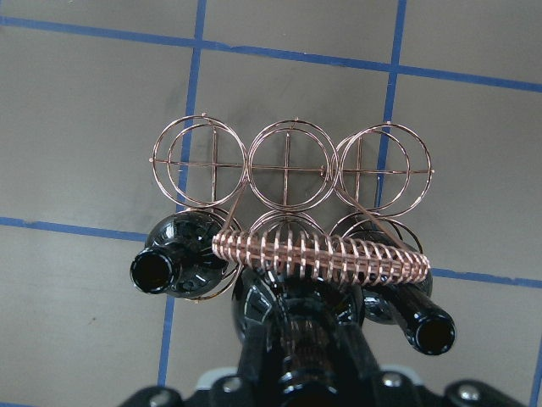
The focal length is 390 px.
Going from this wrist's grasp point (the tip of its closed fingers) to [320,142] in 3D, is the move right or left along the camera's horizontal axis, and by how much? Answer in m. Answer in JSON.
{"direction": "right", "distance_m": 0.041}

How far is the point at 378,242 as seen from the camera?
1.174ft

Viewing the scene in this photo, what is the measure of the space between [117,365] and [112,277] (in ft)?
0.374

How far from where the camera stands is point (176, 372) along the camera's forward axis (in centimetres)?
49.7

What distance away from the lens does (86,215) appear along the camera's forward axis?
48.2 centimetres

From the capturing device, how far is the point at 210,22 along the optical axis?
1.523 feet

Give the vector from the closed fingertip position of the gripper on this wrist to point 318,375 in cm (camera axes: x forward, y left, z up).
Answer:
(-3.9, -0.2, 0.6)

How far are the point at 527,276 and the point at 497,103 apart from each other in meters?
0.220

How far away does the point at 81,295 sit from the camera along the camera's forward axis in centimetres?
48.9

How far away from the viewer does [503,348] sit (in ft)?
1.633

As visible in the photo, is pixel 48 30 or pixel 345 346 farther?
pixel 48 30

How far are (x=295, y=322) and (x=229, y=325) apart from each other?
1.188 ft

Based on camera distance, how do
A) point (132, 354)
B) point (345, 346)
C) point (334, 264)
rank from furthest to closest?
point (132, 354), point (334, 264), point (345, 346)

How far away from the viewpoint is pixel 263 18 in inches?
18.27

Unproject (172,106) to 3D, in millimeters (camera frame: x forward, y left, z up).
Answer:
(472, 125, 114)

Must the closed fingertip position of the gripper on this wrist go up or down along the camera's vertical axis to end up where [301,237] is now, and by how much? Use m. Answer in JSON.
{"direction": "up", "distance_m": 0.043}

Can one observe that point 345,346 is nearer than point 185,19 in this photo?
Yes

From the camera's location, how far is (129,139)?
475 mm

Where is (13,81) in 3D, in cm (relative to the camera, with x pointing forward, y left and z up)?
(46.8, 31.7, 14.3)

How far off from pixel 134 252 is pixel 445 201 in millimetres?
390

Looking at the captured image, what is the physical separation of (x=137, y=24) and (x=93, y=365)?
426 mm

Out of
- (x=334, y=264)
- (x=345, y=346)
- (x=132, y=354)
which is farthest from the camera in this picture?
(x=132, y=354)

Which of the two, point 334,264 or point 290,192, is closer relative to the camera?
point 334,264

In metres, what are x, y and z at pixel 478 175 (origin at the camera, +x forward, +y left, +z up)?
(0.480, -0.249, 0.031)

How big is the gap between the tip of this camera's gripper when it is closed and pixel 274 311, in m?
0.020

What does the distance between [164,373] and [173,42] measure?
40.9 centimetres

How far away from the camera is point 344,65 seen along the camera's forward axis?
0.469 metres
